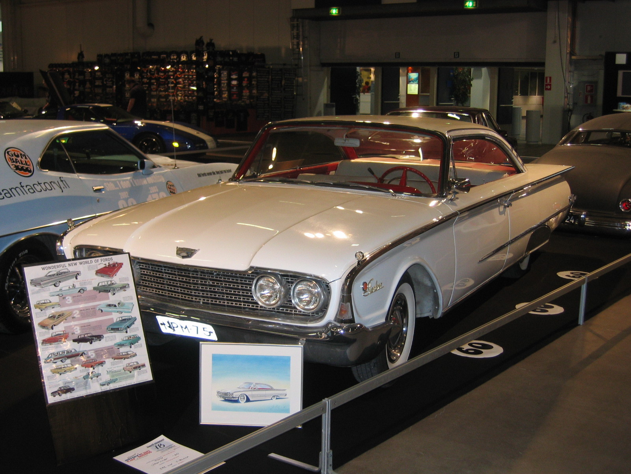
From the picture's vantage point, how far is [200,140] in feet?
45.5

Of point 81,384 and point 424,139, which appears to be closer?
point 81,384

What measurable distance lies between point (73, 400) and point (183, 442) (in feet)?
1.87

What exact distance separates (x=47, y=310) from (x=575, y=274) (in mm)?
4858

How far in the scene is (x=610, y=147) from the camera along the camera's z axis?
25.8 ft

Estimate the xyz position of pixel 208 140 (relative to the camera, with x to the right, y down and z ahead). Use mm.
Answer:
(-2252, -2020, 14055)

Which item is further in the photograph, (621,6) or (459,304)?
(621,6)

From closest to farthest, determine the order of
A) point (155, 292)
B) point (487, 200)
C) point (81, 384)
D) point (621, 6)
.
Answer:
point (81, 384)
point (155, 292)
point (487, 200)
point (621, 6)

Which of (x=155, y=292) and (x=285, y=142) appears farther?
(x=285, y=142)

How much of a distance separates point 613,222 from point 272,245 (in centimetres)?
472

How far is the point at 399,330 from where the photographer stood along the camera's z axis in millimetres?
3734

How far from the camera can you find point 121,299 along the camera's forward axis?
324 centimetres

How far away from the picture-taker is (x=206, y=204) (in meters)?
4.28

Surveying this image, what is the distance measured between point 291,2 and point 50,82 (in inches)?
394

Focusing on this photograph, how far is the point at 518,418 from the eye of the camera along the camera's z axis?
3.54 meters

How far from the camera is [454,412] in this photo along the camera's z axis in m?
3.59

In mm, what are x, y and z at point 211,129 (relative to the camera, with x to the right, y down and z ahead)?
(-3336, -3450, 21531)

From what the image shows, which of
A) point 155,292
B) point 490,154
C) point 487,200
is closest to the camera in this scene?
point 155,292

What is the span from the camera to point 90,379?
125 inches

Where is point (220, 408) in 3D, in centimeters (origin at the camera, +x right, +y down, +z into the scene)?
(-47, 85, 333)

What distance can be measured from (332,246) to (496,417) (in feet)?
4.14

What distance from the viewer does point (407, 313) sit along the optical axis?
400cm

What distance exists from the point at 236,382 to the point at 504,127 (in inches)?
894
